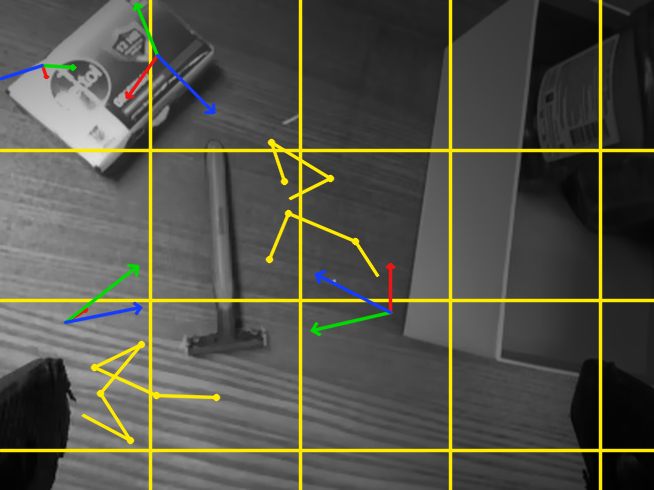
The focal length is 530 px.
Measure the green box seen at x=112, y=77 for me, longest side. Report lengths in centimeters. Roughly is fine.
approx. 9 cm
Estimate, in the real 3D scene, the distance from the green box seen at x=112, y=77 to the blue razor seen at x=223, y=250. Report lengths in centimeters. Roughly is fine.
approx. 10 cm
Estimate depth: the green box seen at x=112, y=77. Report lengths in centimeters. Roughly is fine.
approx. 26 cm
